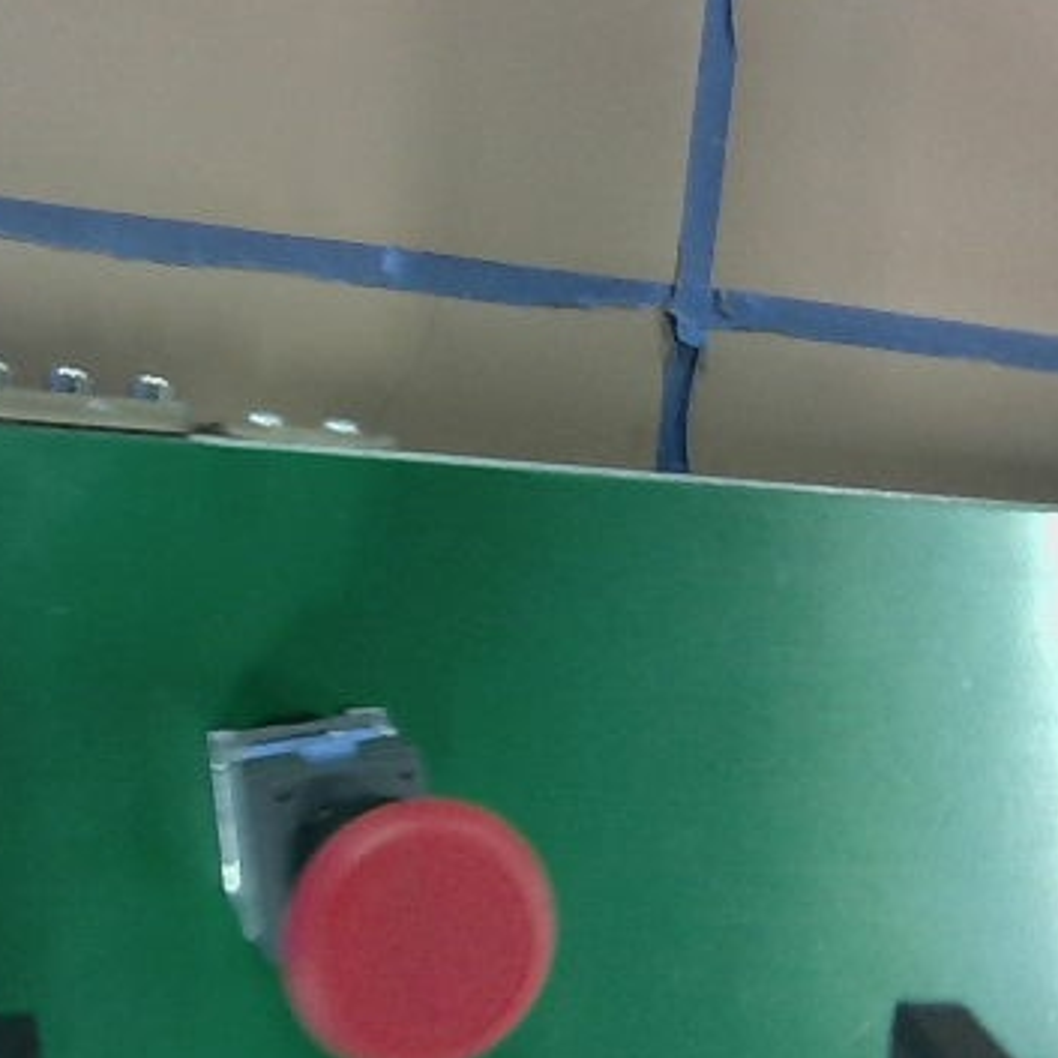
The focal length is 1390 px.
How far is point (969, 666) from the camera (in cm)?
29.6
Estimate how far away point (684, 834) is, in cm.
28.0
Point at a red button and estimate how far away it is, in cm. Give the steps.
Location: (421, 924)
Edge pixels: (286, 936), (555, 936)
Size in the image = 555 - 286 = 269 px
Actual size ~ 4.2 cm
Depth = focal length * actual size / size in the image = 1390 * 4.2 / 269 = 21.7 cm
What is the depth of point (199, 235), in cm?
31.9
